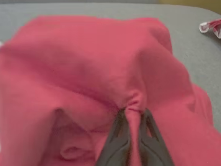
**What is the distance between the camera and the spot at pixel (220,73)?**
In this image, the depth of the spot at pixel (220,73) is roughly 26.0 centimetres.

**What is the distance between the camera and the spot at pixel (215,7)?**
In this image, the depth of the spot at pixel (215,7) is roughly 67.7 centimetres.

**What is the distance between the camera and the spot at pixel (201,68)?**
In this image, the depth of the spot at pixel (201,68) is roughly 25.5 centimetres.

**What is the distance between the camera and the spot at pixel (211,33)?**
In this image, the depth of the spot at pixel (211,33) is roughly 35.6 centimetres.

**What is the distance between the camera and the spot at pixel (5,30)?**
In this image, the depth of the spot at pixel (5,30) is roughly 23.4 centimetres.

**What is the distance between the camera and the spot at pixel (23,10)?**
In this image, the depth of the spot at pixel (23,10) is roughly 27.9 centimetres.

